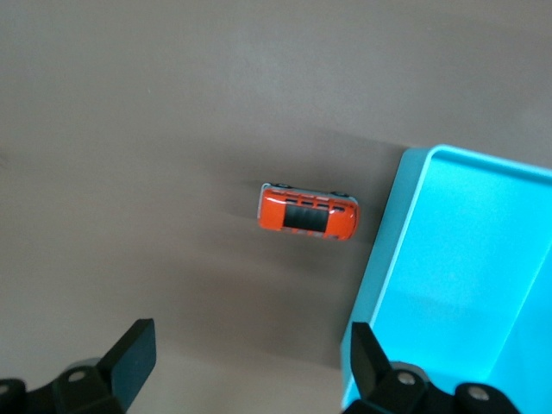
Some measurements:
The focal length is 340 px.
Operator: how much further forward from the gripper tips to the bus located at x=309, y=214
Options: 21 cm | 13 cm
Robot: 21 cm
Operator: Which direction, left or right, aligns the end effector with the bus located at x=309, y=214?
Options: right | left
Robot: right
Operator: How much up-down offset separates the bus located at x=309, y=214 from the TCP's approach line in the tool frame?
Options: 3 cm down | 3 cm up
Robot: 3 cm up
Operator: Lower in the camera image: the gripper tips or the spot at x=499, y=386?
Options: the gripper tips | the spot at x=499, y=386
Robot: the spot at x=499, y=386
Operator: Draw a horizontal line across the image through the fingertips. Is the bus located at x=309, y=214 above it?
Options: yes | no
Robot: yes
